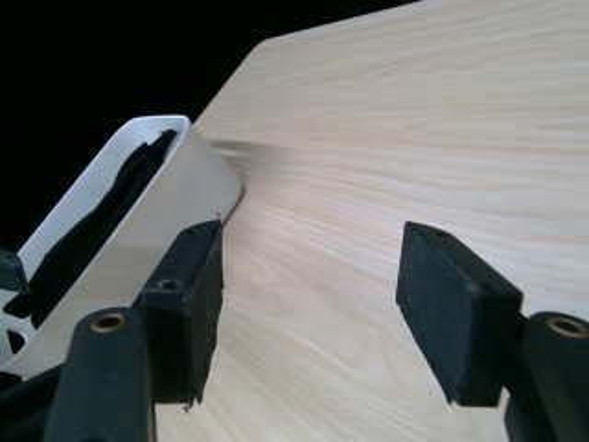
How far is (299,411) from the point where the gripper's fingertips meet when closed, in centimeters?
17.4

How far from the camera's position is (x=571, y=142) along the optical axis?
248mm

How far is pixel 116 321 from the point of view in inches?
2.72

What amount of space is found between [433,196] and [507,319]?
8.82 inches

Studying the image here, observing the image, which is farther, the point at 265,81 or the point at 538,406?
the point at 265,81

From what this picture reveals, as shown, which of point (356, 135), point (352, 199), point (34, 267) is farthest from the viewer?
point (34, 267)

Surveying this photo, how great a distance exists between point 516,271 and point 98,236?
31.1cm

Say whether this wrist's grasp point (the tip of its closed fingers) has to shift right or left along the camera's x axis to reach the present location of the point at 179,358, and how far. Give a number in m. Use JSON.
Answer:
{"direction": "left", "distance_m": 0.023}

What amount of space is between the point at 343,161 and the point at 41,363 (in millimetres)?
304

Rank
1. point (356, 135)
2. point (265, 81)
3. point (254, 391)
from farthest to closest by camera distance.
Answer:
point (265, 81)
point (356, 135)
point (254, 391)

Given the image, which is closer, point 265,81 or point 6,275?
point 6,275

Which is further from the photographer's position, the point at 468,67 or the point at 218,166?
the point at 218,166

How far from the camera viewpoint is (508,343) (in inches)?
2.78

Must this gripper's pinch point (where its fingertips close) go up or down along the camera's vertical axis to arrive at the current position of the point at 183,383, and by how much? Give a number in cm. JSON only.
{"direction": "down", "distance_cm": 2.1}

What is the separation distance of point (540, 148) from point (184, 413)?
1.011 feet

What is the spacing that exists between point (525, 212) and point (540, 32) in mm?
165

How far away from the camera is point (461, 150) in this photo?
0.293m

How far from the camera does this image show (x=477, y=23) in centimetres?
36.2

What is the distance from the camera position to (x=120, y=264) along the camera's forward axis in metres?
0.333

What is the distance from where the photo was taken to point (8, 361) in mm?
299

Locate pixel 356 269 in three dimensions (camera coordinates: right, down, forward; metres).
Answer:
(0.043, 0.035, 0.286)

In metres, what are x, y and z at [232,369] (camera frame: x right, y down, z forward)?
(-0.047, 0.112, 0.298)

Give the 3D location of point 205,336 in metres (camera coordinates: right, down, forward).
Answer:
(-0.018, 0.024, 0.081)

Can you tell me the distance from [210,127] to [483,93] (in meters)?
0.381

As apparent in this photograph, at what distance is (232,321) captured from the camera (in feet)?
1.071

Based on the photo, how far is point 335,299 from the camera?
0.921 feet

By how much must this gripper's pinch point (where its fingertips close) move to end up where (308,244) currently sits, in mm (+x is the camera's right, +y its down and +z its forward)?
(8, 10, 215)
